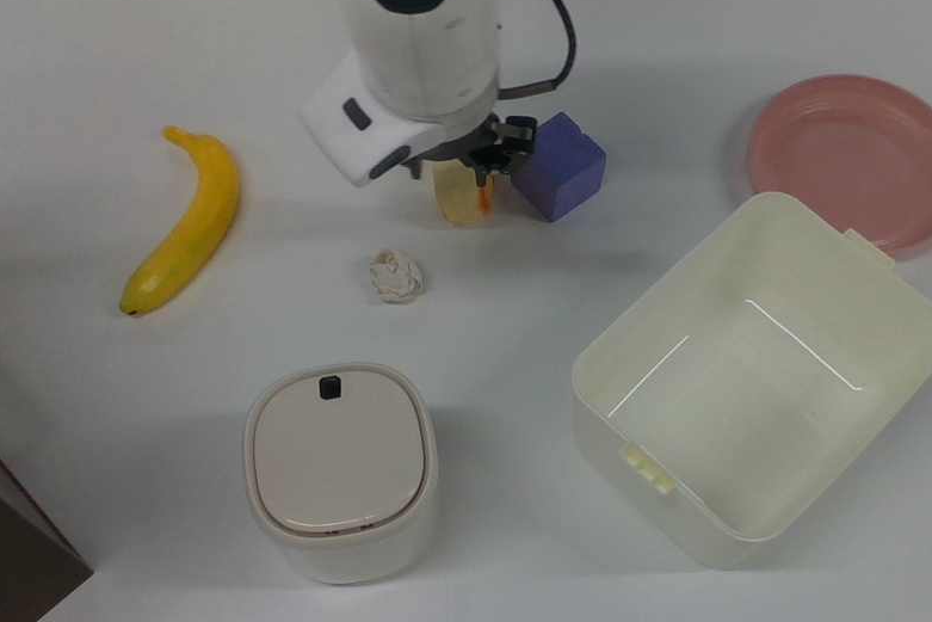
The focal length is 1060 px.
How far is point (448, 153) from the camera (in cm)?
73.1
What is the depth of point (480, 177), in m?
0.856
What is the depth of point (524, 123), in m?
0.781
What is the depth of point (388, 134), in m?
0.658
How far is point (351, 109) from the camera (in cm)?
66.3
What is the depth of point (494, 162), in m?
0.830
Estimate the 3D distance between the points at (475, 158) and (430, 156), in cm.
6.7
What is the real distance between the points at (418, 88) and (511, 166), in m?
0.213
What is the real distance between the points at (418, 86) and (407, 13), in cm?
7.3
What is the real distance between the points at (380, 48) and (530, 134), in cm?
22.6
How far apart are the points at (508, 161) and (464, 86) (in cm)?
18.1
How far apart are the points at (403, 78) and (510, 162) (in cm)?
22.4
